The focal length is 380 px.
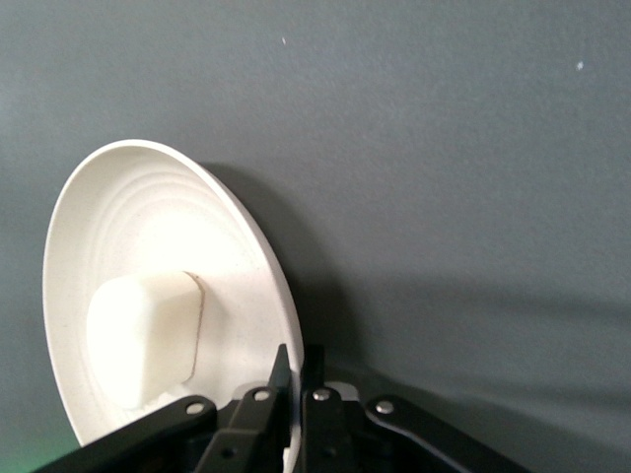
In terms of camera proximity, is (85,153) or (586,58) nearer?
(586,58)

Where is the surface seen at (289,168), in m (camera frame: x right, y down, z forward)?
(-0.012, -0.030, 0.164)

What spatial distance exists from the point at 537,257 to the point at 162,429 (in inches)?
4.80

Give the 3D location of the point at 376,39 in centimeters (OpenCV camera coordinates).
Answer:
(2.1, -7.3, 13.9)

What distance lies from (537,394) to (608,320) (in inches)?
1.27

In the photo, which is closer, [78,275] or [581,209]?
[581,209]

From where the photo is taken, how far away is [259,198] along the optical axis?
0.570 ft

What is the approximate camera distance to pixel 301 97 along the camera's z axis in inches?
6.21

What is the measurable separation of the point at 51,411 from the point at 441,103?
361 millimetres

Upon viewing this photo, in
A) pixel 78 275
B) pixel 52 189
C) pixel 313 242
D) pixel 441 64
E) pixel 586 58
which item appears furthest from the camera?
pixel 52 189

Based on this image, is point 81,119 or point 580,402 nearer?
point 580,402

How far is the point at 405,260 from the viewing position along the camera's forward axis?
0.464 feet

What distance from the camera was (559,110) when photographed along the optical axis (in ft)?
0.370

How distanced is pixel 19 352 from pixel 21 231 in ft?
0.357

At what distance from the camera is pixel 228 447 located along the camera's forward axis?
0.090 metres

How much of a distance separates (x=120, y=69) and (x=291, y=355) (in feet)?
0.626

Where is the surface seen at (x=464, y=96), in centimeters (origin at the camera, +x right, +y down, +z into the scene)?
(4.9, -4.7, 12.6)

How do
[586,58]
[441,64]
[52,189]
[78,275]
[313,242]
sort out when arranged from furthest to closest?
[52,189] → [78,275] → [313,242] → [441,64] → [586,58]

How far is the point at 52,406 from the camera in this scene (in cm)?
30.2

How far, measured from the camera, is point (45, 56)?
0.258 m

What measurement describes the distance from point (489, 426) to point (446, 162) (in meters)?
0.093

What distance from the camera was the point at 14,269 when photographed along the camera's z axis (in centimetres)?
31.5

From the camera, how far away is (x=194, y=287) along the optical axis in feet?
0.608
